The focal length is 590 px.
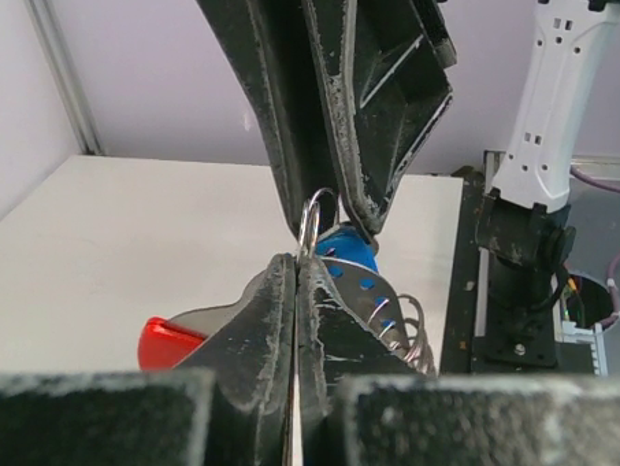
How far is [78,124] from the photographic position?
1.080 meters

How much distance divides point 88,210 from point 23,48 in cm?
29.3

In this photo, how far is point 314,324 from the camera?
0.099m

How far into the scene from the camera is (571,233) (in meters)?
0.595

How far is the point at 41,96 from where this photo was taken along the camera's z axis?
39.20 inches

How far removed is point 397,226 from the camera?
81.4 cm

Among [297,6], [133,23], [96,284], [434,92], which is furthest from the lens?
[133,23]

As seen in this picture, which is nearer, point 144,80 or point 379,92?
point 379,92

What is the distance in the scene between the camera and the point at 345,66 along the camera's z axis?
6.45 inches

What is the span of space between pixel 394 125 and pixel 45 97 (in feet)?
3.190

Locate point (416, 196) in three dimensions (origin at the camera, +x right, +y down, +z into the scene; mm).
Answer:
(156, -54, 865)

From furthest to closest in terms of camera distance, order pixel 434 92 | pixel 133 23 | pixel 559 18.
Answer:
pixel 133 23 > pixel 559 18 > pixel 434 92

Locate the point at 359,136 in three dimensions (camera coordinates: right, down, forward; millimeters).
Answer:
(14, -28, 166)

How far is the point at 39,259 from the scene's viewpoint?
0.840 meters

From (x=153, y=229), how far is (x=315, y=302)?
0.794 meters

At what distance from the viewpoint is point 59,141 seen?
105.3 centimetres

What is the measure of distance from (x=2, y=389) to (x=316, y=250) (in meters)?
0.128

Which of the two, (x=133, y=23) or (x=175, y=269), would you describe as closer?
(x=175, y=269)

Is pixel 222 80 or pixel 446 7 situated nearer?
pixel 446 7

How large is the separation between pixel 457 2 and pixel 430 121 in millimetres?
670

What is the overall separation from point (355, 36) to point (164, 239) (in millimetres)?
703

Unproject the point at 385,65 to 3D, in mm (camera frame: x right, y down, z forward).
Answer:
(25, -55, 191)

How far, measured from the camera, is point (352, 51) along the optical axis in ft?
0.551
